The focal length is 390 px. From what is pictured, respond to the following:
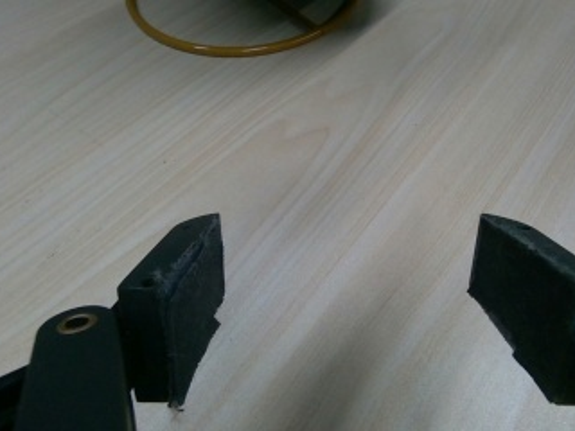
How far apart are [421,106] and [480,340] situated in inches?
4.86

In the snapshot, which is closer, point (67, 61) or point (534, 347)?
point (534, 347)

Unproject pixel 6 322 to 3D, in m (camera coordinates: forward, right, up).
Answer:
(0.158, -0.109, -0.042)

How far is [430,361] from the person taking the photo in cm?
13.9

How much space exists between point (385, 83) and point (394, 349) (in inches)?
5.72

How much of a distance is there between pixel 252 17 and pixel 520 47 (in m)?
0.169

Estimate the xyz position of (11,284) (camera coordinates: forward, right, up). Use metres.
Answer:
(0.166, -0.113, -0.028)

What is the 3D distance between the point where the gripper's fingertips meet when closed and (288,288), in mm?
54

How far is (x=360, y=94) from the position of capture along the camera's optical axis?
21.2cm

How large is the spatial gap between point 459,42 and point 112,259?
0.228 m

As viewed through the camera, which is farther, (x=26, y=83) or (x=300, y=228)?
(x=26, y=83)

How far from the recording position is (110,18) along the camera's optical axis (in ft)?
0.856

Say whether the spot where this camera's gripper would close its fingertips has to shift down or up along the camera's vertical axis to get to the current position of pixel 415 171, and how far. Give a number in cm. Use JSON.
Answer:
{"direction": "up", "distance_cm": 2.8}

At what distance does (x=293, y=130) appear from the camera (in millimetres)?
201

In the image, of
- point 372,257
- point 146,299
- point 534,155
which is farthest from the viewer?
point 534,155

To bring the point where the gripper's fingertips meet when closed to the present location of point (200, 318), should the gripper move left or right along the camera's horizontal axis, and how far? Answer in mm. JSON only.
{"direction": "left", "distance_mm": 37}

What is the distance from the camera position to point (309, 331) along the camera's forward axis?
0.486 feet

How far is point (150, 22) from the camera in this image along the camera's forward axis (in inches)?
10.08

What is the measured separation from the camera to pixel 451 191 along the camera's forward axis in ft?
0.579

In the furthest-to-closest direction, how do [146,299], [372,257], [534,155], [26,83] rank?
[26,83] → [534,155] → [372,257] → [146,299]

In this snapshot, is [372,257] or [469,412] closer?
[469,412]

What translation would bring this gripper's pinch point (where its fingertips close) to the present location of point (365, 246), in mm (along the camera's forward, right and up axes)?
(53, 16, -7)

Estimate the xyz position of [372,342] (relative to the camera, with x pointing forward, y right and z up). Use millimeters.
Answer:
(144, 32, -48)

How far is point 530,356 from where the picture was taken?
3.06 inches

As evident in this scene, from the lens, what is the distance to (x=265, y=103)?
0.698 ft

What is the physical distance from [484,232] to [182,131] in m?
0.159

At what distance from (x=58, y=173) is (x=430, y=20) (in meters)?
0.234
